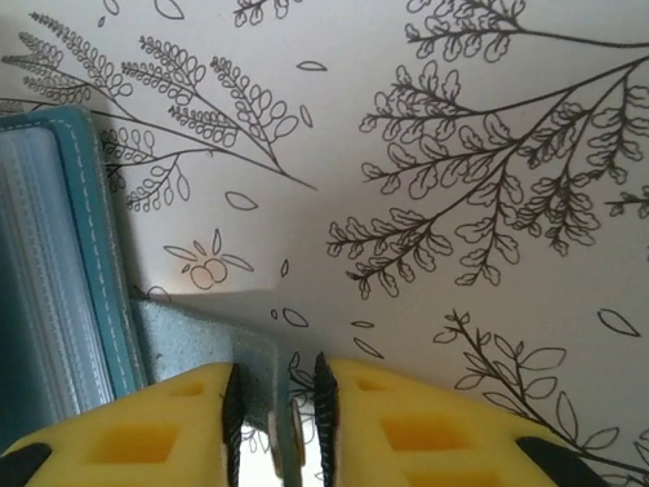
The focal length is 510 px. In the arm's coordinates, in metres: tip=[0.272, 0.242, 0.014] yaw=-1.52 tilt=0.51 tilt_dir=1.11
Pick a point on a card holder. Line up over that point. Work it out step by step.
Card holder: at (0, 257)
Going straight down, the gripper lands at: (281, 384)
Error right in the image ≈ -0.045 m
Error up in the image ≈ 0.025 m
Image right, in the arm's axes = (cos(yaw), sin(yaw)) = (cos(-1.52), sin(-1.52)) = (0.051, -0.999)
Image up, in the arm's axes = (-sin(yaw), cos(yaw)) = (0.999, 0.051)
Move = error right × image right + error up × image up = -0.045 × (0.051, -0.999) + 0.025 × (0.999, 0.051) = (0.023, 0.046) m
New position = tip + move = (0.272, 0.242) + (0.023, 0.046) = (0.295, 0.288) m
Distance to move = √(0.023² + 0.046²) = 0.051 m
Lined up to begin with (within 0.02 m)? 0.051 ≥ 0.02, so no
